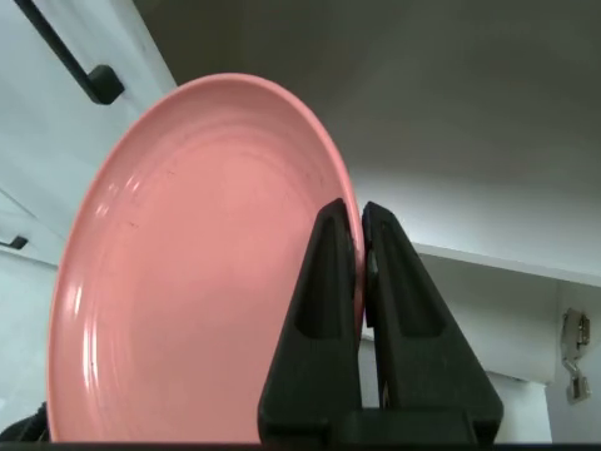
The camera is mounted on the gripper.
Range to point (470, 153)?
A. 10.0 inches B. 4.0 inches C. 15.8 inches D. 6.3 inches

C

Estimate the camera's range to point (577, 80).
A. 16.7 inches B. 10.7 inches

A

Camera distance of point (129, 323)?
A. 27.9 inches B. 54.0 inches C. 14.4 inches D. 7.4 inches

D

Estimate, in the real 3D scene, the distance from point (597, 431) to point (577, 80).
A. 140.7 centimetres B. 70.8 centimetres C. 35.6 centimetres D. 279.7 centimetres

C

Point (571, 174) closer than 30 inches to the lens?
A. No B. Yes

B

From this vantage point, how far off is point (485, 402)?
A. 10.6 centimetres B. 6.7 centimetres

B

